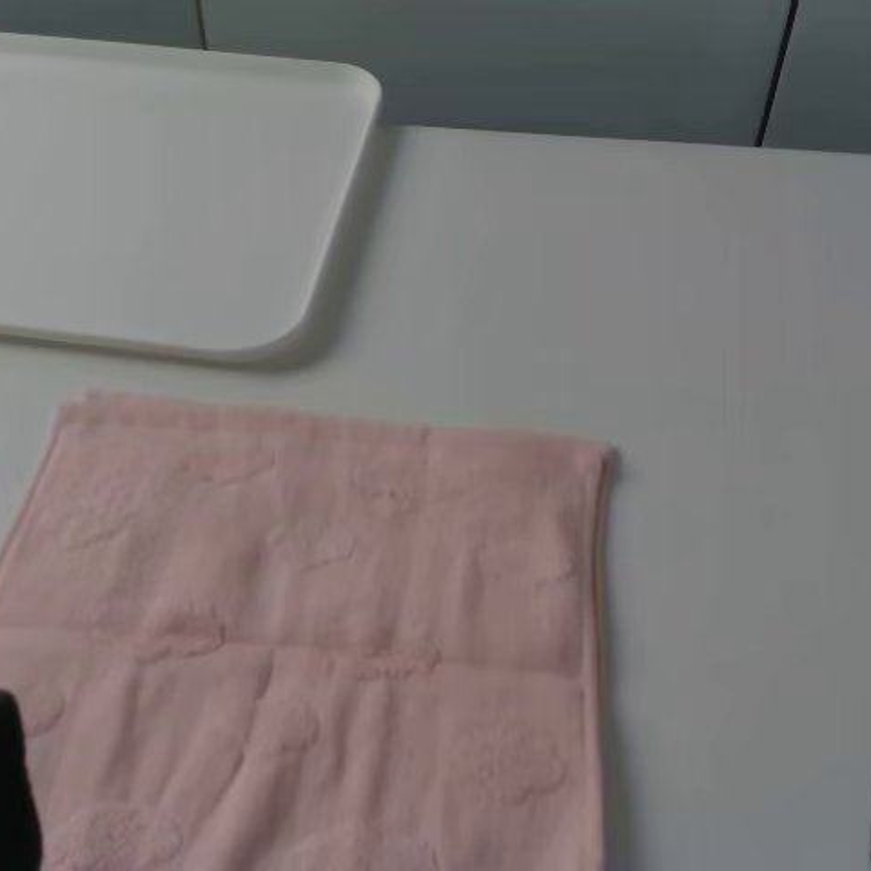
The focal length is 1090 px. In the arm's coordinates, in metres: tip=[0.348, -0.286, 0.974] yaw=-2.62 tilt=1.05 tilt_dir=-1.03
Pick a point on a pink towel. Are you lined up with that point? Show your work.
Pink towel: at (327, 599)
Where the gripper would land if it went straight down: below the picture
Offset right in the picture ≈ -0.047 m
Offset up in the picture ≈ 0.165 m
Picture right, in the arm's axes = (cos(yaw), sin(yaw)) = (cos(-2.62), sin(-2.62)) = (-0.867, -0.498)
Picture up, in the arm's axes = (-sin(yaw), cos(yaw)) = (0.498, -0.867)
Move = offset right × picture right + offset up × picture up = -0.047 × (-0.867, -0.498) + 0.165 × (0.498, -0.867) = (0.123, -0.120) m
Target = tip + move = (0.348, -0.286) + (0.123, -0.120) = (0.471, -0.406) m
Length of the move = √(0.123² + (-0.120)²) = 0.172 m
Lined up (within 0.02 m)? 0.172 ≥ 0.02, so no
